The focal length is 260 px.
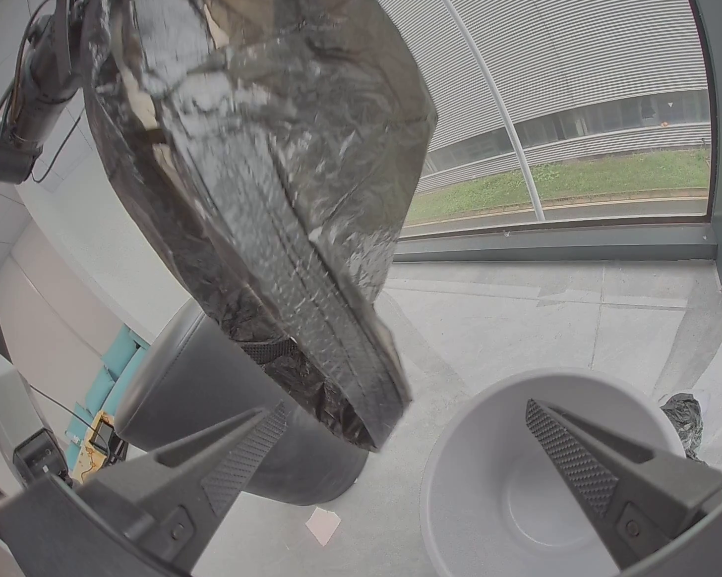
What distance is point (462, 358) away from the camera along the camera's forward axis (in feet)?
1.774

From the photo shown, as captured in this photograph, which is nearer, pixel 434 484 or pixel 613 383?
pixel 613 383

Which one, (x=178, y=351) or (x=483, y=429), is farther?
(x=178, y=351)

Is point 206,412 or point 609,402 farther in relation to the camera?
point 206,412

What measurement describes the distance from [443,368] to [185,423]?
1.644ft

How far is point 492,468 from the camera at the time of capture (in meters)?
0.278

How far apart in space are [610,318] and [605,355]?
81 millimetres

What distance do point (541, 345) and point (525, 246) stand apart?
0.265m

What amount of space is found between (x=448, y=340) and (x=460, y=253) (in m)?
0.286

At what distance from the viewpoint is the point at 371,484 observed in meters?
0.468

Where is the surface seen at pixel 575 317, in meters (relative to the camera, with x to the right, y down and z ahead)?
(0.428, 0.065, 0.408)

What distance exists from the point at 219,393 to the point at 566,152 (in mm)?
783

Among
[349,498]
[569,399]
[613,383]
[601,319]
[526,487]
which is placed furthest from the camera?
[349,498]

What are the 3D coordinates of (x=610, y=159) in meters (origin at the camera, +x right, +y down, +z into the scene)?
(0.506, -0.267, 0.338)

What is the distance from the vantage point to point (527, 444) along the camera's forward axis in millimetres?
295

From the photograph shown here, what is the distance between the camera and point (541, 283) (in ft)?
1.694

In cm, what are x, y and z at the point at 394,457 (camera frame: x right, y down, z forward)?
(6.0, 35.6, 48.3)

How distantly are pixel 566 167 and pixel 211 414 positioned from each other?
2.652 ft

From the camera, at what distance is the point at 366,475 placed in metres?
0.491

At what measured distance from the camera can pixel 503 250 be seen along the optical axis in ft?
2.022

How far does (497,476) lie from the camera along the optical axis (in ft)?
0.961

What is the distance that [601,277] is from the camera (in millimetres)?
409

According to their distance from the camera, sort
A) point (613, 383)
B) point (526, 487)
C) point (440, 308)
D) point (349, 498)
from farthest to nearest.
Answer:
point (440, 308), point (349, 498), point (526, 487), point (613, 383)
